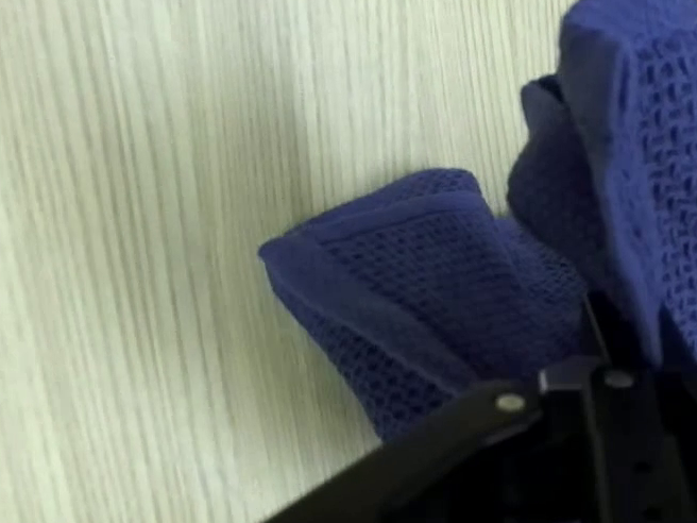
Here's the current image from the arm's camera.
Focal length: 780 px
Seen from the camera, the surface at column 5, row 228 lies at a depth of 25.2 cm.
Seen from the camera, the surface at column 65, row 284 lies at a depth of 26.1 cm.
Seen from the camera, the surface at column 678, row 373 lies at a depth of 12.3 cm.
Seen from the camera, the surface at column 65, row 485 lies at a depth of 26.8 cm.
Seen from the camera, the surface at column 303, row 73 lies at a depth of 28.7 cm.
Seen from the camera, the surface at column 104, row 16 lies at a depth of 25.7 cm.
